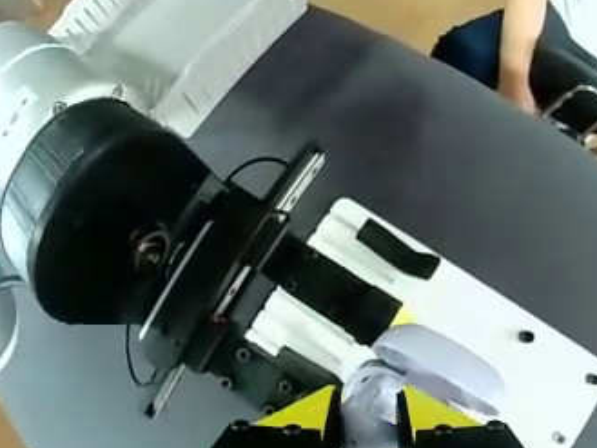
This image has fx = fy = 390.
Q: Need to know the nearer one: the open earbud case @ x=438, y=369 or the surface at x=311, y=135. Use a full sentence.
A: Between the open earbud case @ x=438, y=369 and the surface at x=311, y=135, the one that comes first in depth is the open earbud case @ x=438, y=369.
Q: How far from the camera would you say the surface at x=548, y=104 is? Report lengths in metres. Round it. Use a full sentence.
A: The distance between the lens and the surface at x=548, y=104 is 0.67 metres.
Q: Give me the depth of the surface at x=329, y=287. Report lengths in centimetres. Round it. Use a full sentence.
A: The camera sees the surface at x=329, y=287 at a depth of 14 centimetres.
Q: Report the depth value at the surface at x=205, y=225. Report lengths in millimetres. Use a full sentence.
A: The distance from the camera to the surface at x=205, y=225 is 147 millimetres.
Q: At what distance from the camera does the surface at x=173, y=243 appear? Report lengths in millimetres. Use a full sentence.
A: Along the camera's viewing axis, the surface at x=173, y=243 is 140 millimetres out.
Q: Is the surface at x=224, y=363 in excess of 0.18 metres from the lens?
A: no
